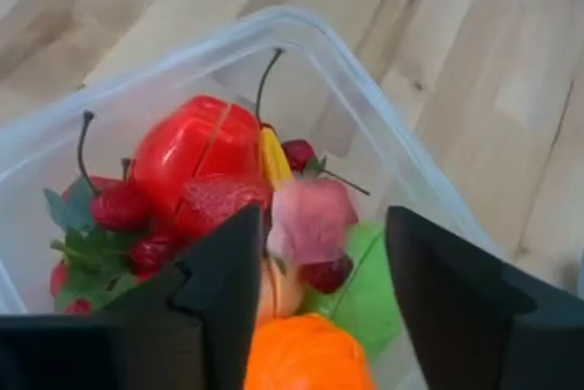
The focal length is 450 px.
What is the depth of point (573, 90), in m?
0.328
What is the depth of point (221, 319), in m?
0.066
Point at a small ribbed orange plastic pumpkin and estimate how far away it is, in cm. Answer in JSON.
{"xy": [306, 354], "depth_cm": 18.8}
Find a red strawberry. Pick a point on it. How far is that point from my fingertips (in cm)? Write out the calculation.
Where the fingertips would meet: at (326, 224), depth: about 11.0 cm
Red strawberry: at (218, 195), depth: about 17.4 cm
Ahead = object depth - fingertip depth = 17.4 - 11.0 = 6.4 cm
Right of the fingertips: about -3.6 cm
Down from the fingertips: about 0.0 cm
Total distance = sqrt(ahead^2 + right^2 + down^2) = sqrt(6.4^2 + (-3.6)^2 + 0.0^2) = 7.3 cm
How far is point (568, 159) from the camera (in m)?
0.303
